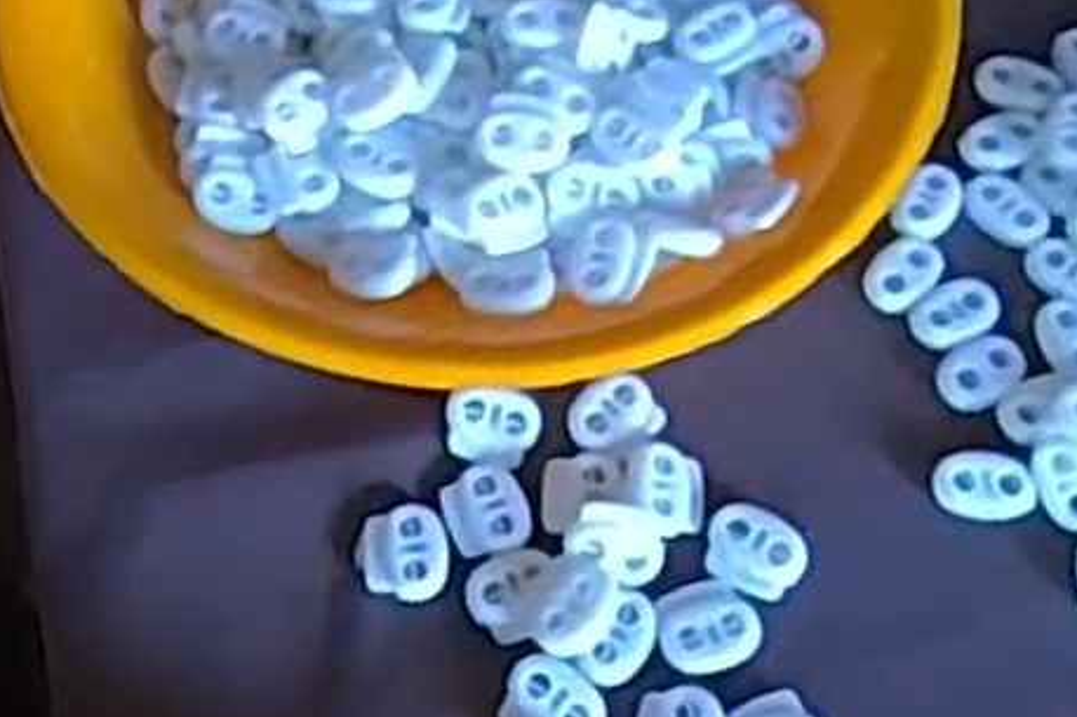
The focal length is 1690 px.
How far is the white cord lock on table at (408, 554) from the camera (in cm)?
39.0
